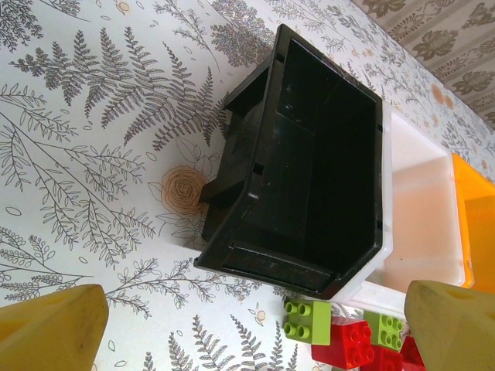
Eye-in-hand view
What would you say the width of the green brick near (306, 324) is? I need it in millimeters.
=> 39
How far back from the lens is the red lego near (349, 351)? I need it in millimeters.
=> 232
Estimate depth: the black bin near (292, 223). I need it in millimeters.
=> 278
